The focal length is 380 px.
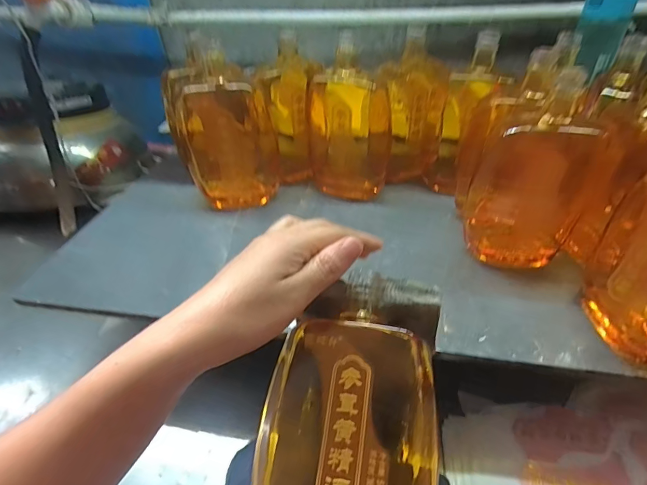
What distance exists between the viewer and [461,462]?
0.380m

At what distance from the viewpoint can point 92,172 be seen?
2.543ft

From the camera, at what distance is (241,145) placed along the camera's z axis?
49.5 centimetres

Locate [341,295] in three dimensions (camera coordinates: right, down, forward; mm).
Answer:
(15, 43, 312)

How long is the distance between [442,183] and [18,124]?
763 millimetres

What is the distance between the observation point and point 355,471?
9.19 inches

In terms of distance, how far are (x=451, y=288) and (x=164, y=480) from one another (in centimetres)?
35.2

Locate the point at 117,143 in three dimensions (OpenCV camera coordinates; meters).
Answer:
(-0.417, -0.201, 0.807)

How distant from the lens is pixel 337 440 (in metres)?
0.243

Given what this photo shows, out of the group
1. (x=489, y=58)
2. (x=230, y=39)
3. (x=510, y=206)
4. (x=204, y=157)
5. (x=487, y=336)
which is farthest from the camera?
(x=230, y=39)

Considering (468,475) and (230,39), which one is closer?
(468,475)

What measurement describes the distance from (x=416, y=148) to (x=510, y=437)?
37.5 centimetres

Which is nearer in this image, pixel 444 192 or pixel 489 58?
pixel 489 58

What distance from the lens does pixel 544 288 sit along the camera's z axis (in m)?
0.399

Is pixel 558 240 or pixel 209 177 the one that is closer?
pixel 558 240

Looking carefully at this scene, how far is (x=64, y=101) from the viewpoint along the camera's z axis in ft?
2.416

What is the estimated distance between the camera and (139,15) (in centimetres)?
71.9

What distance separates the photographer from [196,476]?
15.74 inches

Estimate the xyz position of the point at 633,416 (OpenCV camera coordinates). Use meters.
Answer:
(0.328, 0.185, 0.387)

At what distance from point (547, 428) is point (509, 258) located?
0.599 feet

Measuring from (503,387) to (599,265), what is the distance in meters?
0.175

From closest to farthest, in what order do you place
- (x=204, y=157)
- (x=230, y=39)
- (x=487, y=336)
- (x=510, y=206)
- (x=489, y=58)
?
(x=487, y=336), (x=510, y=206), (x=489, y=58), (x=204, y=157), (x=230, y=39)

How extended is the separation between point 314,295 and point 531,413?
0.322 metres
